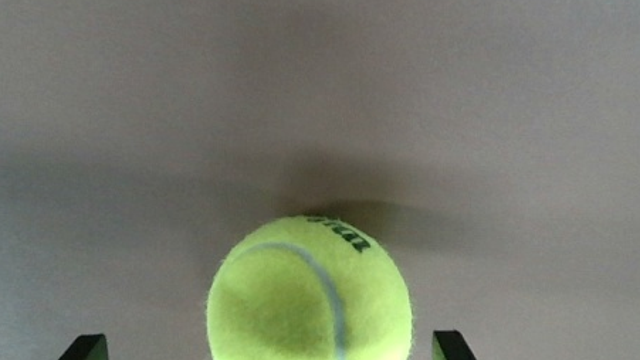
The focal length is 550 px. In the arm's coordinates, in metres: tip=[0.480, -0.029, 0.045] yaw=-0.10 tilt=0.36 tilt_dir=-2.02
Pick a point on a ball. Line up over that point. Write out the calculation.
Ball: at (311, 319)
Going straight down, the gripper lands at: (270, 342)
Offset right in the picture ~ 0.012 m
Offset up in the picture ~ 0.012 m
Picture right, in the arm's axes = (cos(yaw), sin(yaw)) = (cos(-0.10), sin(-0.10)) = (0.995, -0.100)
Picture up, in the arm's axes = (-sin(yaw), cos(yaw)) = (0.100, 0.995)
Move = offset right * picture right + offset up * picture up = 0.012 * (0.995, -0.100) + 0.012 * (0.100, 0.995) = (0.013, 0.011) m
Target = tip + move = (0.480, -0.029) + (0.013, 0.011) = (0.493, -0.018) m
Distance to move = sqrt(0.013**2 + 0.011**2) = 0.017 m
Lined up already (within 0.02 m)? 0.017 < 0.02, so yes
